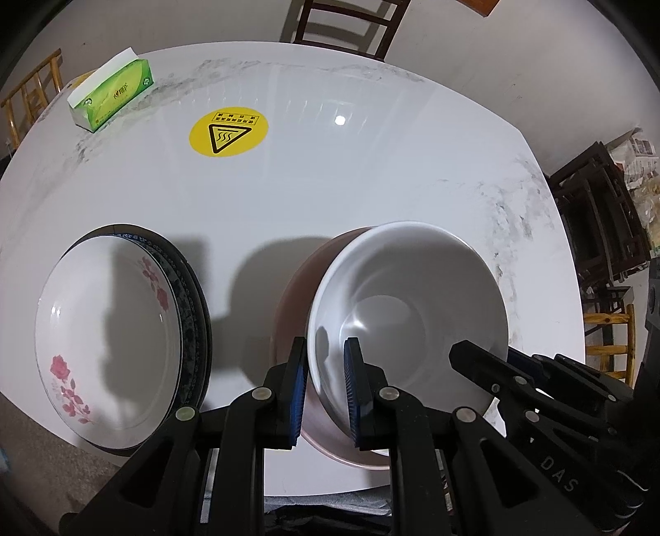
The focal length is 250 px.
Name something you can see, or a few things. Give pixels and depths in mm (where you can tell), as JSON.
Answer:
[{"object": "dark wooden chair", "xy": [346, 22]}, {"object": "dark blue-patterned plate", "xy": [193, 305], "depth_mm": 169}, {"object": "round yellow warning sticker", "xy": [229, 133], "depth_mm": 251}, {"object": "white marble tabletop", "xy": [371, 173], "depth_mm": 278}, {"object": "green tissue box", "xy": [111, 96]}, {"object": "white bowl", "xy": [417, 313], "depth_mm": 166}]

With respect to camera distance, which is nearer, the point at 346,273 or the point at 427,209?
the point at 346,273

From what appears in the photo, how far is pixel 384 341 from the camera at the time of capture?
0.16m

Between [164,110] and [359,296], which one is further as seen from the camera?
[164,110]

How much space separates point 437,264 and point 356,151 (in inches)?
8.10

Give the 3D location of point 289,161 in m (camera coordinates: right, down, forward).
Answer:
(-0.043, -0.131, 0.256)

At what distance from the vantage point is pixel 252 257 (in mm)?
218

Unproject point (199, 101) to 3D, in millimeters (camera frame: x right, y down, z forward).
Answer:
(-183, -252, 258)

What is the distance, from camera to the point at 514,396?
0.271 ft

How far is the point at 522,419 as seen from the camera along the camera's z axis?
67mm

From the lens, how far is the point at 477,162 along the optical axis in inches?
13.85

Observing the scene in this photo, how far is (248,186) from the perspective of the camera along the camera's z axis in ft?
0.78

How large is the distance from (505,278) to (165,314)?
1.274 feet

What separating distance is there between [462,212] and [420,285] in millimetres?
208

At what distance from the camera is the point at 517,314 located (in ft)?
0.91

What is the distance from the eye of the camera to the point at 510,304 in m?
0.28

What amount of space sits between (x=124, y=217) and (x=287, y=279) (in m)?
0.19

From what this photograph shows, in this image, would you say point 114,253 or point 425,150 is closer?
point 114,253
